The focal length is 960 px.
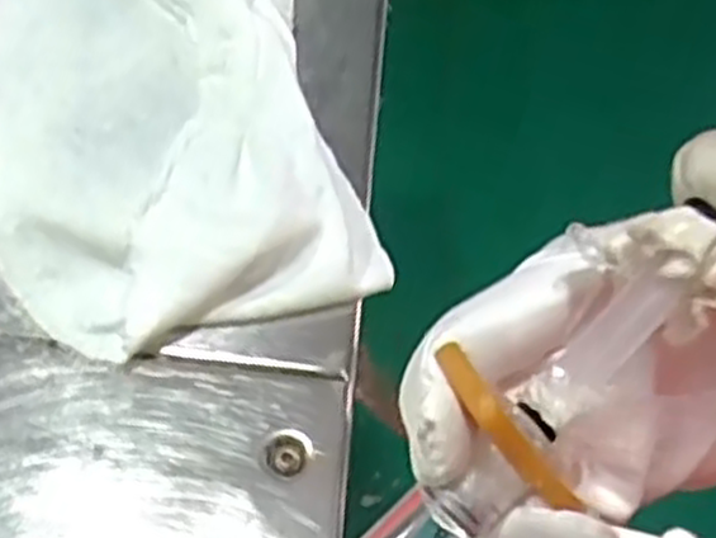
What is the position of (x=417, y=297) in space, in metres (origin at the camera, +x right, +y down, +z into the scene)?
(0.103, 0.050, 1.669)

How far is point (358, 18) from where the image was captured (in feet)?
1.552

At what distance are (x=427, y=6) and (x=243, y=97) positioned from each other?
3.369 ft

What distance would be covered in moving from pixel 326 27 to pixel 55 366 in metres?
0.219

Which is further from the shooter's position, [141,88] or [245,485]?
[141,88]

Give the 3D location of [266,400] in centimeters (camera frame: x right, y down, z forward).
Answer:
(-3.3, 4.8, 35.1)

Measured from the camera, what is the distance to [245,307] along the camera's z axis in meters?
0.363

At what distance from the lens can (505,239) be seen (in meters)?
1.709

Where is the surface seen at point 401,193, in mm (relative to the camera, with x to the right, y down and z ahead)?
(70, -123, 1578)

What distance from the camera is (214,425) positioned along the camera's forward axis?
0.342 meters

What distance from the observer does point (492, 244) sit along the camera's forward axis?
168.0 centimetres

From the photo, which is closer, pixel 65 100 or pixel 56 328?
pixel 56 328

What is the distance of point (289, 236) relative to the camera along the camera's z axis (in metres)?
0.369

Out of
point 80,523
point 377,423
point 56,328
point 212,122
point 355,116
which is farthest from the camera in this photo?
point 377,423

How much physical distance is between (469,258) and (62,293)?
1.355m

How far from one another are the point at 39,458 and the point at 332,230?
0.136m

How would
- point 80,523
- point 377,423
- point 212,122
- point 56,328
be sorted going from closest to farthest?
1. point 80,523
2. point 56,328
3. point 212,122
4. point 377,423

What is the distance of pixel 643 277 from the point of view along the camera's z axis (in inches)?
7.98

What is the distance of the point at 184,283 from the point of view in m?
0.353

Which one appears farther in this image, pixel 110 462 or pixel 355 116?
pixel 355 116

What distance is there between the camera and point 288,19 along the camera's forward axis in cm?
44.0

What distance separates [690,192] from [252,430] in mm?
190

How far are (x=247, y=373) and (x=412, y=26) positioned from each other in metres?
1.108
